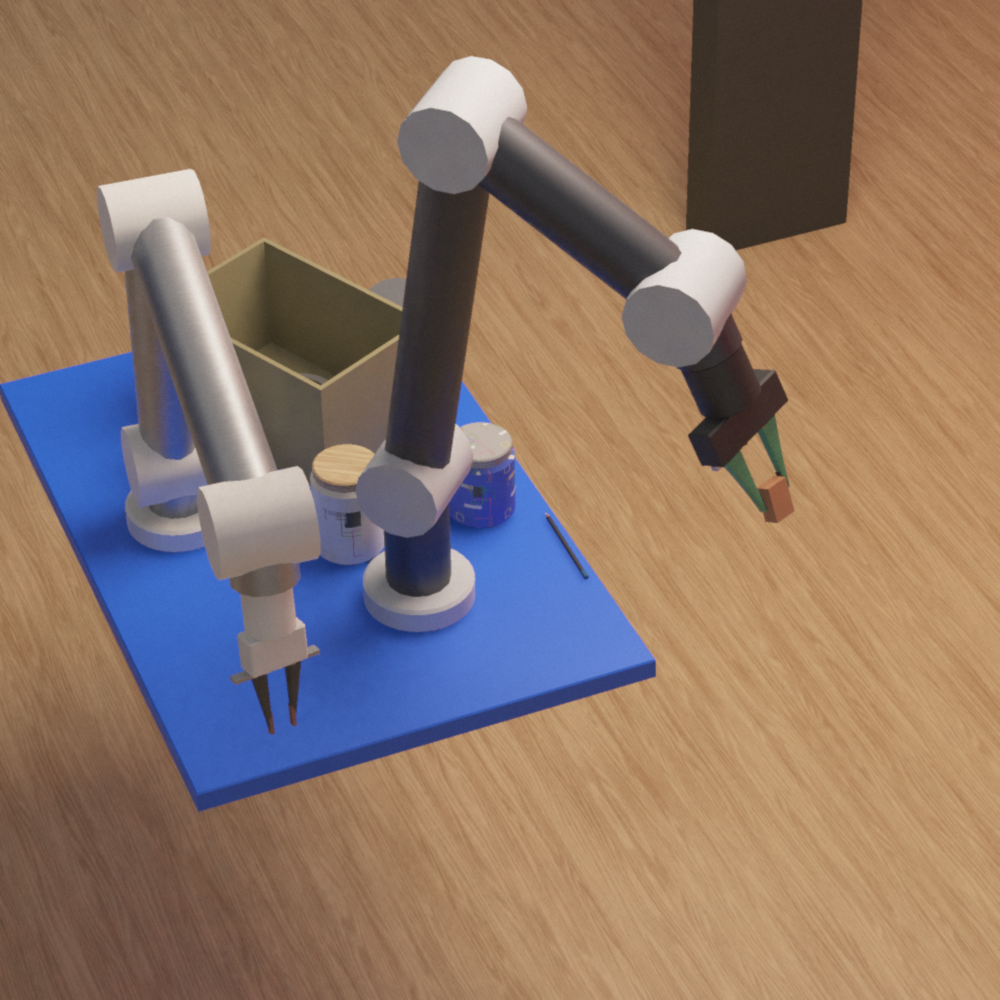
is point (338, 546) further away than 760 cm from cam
No
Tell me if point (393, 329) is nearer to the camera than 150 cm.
No
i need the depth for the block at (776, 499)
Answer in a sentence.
The block at (776, 499) sits about 330 cm away.
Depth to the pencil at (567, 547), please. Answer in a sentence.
The pencil at (567, 547) sits about 369 cm away.
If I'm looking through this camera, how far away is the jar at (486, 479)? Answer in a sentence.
I'd say 367 cm.
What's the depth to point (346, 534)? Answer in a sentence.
Its depth is about 364 cm.
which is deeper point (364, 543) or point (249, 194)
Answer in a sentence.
Point (249, 194) is the farther one.
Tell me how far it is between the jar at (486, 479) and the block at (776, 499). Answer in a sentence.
The distance is about 50 cm.
